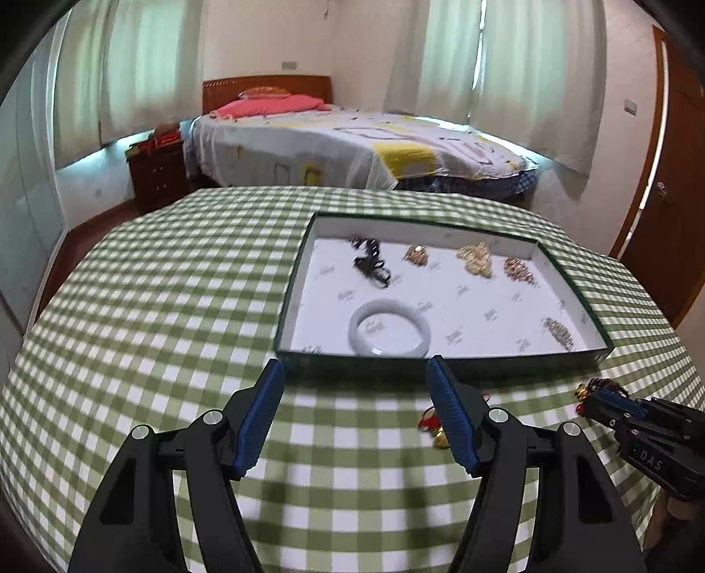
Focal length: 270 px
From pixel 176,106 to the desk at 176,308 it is 2.26m.
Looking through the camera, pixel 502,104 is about 1.21m away.
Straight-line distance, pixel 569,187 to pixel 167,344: 1.95m.
